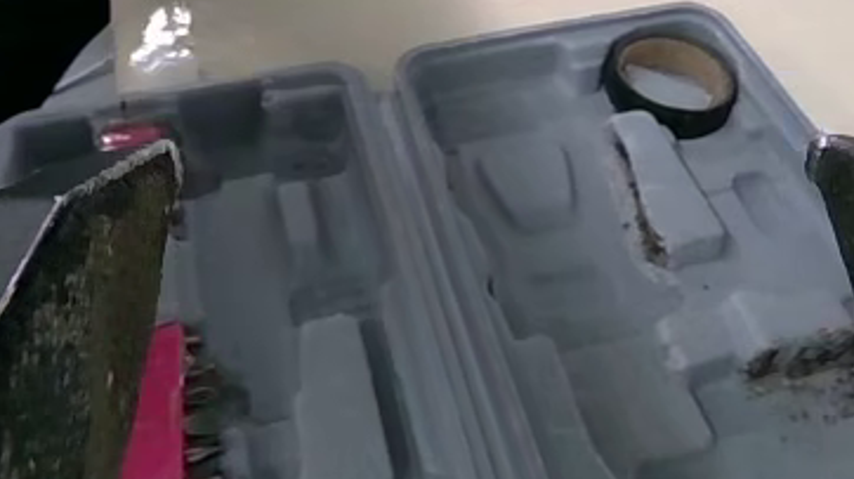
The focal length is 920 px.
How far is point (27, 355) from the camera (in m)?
0.064
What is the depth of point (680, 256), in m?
0.252
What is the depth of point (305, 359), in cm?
23.4
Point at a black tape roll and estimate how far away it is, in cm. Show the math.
Location: (659, 53)
Edges: (608, 52), (730, 110)
Apparent size = √((730 - 608)² + (110 - 52)²) = 135 px
True size ≈ 4.2 cm
Distance from the camera = focal length · true size / apparent size = 920 · 4.2 / 135 = 28.6 cm
